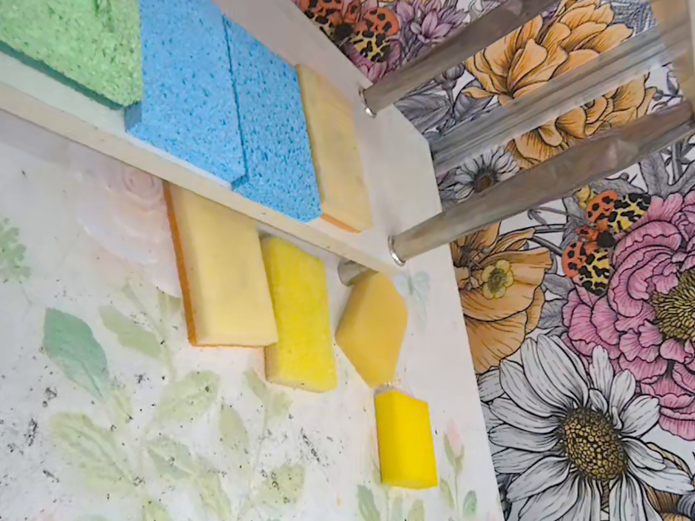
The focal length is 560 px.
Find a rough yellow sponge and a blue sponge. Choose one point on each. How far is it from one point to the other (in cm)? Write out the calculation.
Rough yellow sponge: at (215, 249), depth ~ 40.1 cm
Blue sponge: at (282, 180), depth ~ 38.8 cm
Gap across the image ~ 6.6 cm
Depth gap = 40.1 - 38.8 = 1.3 cm
Total distance = sqrt(gap across the image**2 + depth gap**2) = sqrt(6.6**2 + 1.3**2) = 6.7 cm
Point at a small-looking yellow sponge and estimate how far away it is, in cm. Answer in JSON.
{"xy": [399, 412], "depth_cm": 56.3}
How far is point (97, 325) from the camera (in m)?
0.329
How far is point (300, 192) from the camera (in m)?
0.402
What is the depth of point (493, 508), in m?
0.766
